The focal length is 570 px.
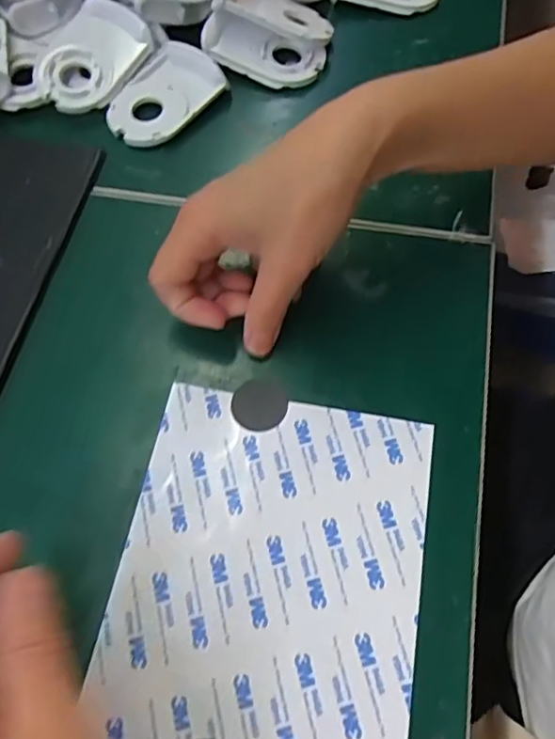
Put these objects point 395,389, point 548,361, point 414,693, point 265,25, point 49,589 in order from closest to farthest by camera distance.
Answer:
point 49,589, point 414,693, point 395,389, point 265,25, point 548,361

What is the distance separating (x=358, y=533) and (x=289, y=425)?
6.3cm

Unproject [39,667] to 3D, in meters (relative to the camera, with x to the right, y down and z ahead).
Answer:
(-0.075, 0.094, 0.180)

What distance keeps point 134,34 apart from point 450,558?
0.40 meters

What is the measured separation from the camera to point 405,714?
0.776 feet

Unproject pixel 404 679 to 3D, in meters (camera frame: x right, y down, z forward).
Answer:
(0.054, 0.131, 0.242)

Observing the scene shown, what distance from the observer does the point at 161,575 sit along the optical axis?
0.869 ft

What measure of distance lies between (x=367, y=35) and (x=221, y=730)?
1.488 ft

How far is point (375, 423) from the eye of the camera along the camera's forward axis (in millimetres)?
290

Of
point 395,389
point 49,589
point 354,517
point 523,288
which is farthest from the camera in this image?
point 523,288

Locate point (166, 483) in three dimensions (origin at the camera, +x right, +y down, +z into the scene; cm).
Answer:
(-5.5, 5.6, 28.2)

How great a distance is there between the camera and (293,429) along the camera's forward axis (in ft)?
0.96

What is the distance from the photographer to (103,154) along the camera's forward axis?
382 mm

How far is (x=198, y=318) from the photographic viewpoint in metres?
0.29

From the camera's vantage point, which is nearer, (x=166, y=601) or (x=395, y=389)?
(x=166, y=601)

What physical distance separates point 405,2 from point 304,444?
36.1cm

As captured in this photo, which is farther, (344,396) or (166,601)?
(344,396)

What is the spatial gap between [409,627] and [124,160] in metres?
0.33

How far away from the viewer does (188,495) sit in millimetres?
280

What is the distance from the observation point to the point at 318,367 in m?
0.30

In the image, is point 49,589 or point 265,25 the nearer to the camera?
point 49,589

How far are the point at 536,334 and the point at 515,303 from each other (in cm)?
12.2

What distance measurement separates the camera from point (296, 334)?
0.32 m
